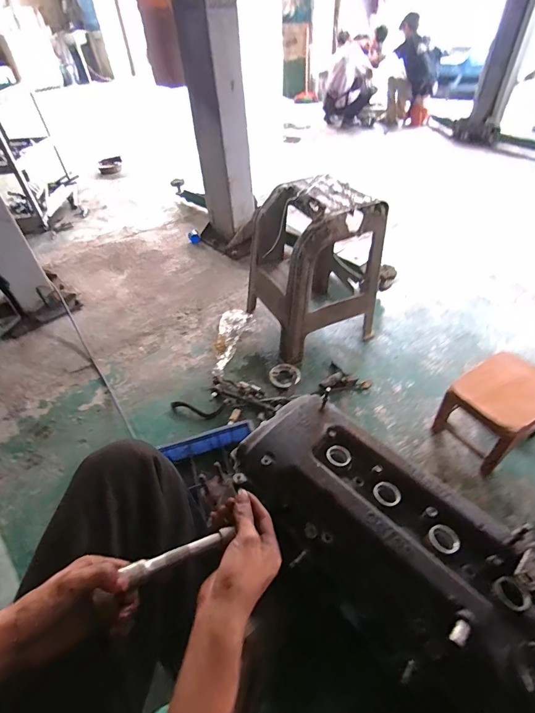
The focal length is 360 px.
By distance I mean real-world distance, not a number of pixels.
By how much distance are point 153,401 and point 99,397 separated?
0.226 metres

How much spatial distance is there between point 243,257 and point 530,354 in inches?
60.33

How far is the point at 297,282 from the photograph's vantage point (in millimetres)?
1309

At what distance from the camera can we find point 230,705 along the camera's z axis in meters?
0.297

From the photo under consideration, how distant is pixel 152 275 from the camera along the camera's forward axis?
6.824ft

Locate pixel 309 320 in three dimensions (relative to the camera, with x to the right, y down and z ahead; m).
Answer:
(0.168, -0.141, 1.412)

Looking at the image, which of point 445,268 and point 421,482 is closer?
point 421,482

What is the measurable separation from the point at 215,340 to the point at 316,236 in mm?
697

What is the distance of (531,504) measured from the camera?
110.0 centimetres

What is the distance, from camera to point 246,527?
1.249 ft

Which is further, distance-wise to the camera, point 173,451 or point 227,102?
point 227,102

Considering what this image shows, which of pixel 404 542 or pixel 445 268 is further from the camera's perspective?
pixel 445 268

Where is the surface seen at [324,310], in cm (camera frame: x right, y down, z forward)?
(22.8, -18.5, 143.5)

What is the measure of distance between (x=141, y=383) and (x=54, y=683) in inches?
46.46

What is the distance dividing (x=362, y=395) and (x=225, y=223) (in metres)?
1.417

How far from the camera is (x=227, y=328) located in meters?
1.708

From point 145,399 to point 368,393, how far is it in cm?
90.3

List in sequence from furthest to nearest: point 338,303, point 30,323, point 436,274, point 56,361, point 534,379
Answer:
point 436,274, point 30,323, point 56,361, point 338,303, point 534,379

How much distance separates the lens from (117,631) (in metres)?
0.347

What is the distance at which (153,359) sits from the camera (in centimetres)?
160.6

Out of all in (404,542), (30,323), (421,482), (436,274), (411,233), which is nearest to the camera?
(404,542)

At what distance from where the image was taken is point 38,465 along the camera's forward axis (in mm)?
1278

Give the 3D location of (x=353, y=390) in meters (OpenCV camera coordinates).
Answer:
(0.347, 0.137, 1.446)
